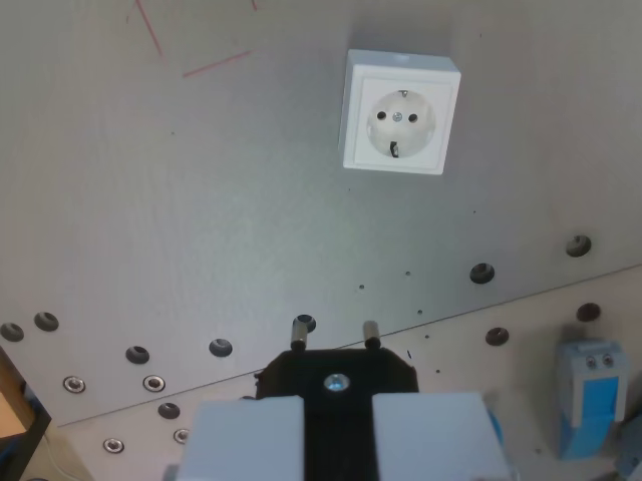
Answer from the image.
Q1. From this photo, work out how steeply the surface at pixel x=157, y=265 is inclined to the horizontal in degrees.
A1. 0°

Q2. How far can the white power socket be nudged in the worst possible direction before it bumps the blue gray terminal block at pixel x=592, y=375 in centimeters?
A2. 19.1 cm

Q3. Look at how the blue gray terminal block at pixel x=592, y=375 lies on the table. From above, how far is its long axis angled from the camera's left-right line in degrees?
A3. 83°

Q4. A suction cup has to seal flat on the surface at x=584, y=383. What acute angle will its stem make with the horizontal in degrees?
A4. 85°

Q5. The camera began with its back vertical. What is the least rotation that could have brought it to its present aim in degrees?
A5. 63°

